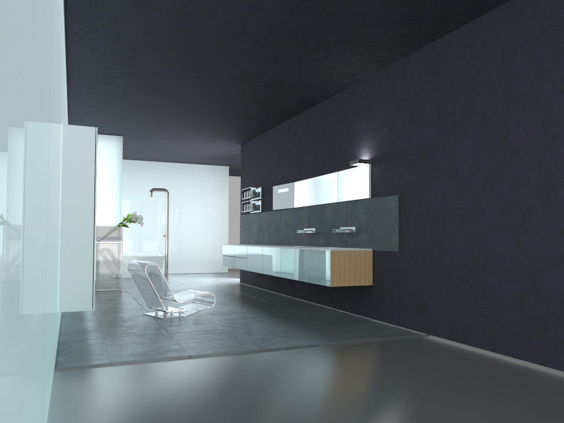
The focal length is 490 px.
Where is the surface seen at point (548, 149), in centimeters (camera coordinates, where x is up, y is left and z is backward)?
(71, -260, -475)

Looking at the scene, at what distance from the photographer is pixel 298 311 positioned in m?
8.26

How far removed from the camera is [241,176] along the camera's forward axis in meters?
13.4

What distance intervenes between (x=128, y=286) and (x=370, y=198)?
24.3ft

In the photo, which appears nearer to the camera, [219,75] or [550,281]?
[550,281]

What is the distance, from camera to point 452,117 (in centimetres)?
597

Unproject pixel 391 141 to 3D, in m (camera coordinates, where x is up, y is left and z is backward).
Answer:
(1.18, -1.59, -7.11)

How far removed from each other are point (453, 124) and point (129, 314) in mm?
5581

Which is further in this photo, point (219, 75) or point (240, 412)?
point (219, 75)

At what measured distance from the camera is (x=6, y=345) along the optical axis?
1101mm

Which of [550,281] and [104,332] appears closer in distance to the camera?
[550,281]

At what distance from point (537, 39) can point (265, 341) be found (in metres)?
4.37

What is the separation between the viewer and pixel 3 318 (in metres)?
1.04

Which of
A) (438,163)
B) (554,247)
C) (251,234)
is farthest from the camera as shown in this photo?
(251,234)

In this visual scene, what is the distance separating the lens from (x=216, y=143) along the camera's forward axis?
43.3 ft

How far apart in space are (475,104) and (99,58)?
16.8ft

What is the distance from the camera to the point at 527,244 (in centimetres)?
495

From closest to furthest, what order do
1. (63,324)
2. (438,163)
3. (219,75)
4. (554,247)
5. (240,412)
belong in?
(240,412) < (554,247) < (438,163) < (63,324) < (219,75)

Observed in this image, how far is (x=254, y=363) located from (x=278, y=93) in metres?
5.25

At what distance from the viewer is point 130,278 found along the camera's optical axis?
48.1 ft

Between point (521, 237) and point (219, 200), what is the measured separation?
42.8 ft

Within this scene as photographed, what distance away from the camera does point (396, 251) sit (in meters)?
6.96

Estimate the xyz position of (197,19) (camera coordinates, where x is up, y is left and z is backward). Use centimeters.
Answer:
(237, 98, -569)
